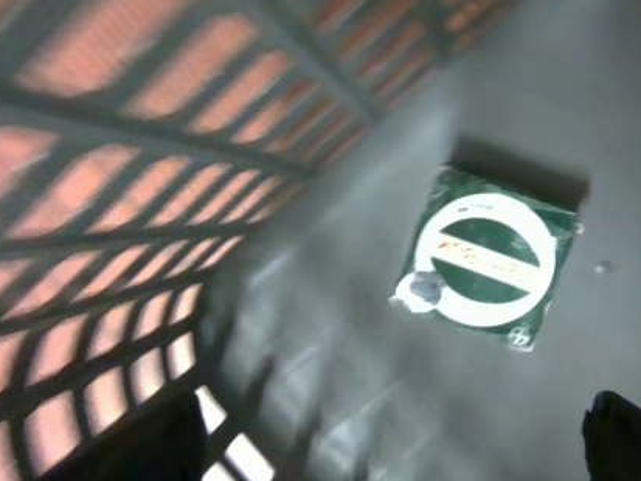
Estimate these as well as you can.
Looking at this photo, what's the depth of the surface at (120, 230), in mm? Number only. 143
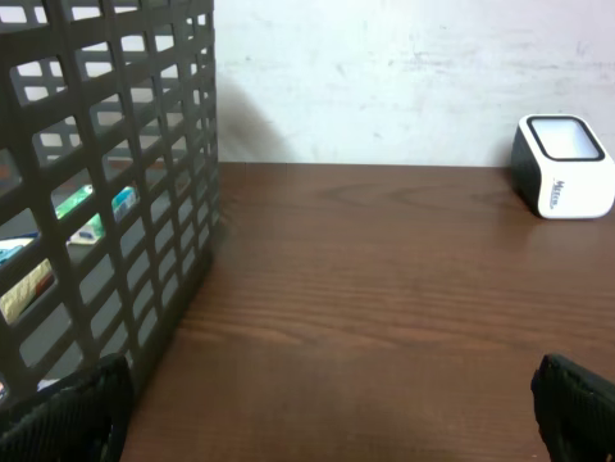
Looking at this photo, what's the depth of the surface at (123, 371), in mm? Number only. 97
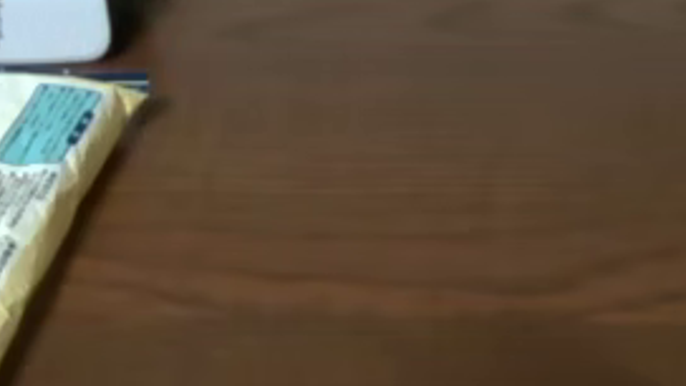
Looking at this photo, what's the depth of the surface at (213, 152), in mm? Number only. 422
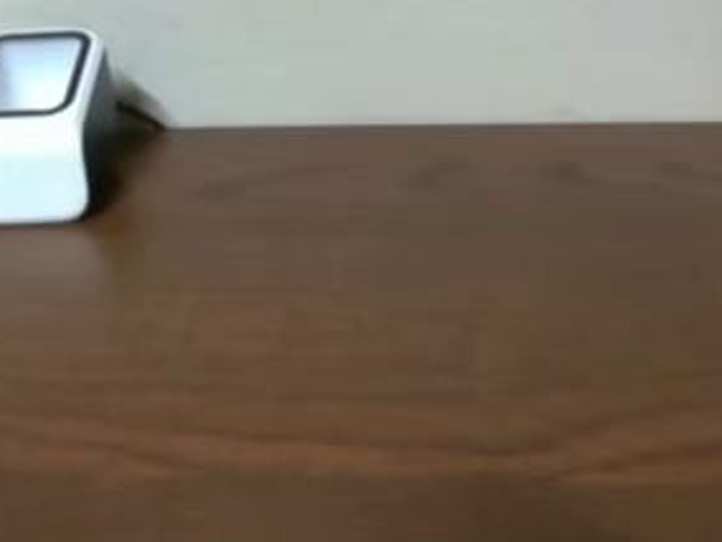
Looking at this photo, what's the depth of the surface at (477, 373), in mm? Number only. 370
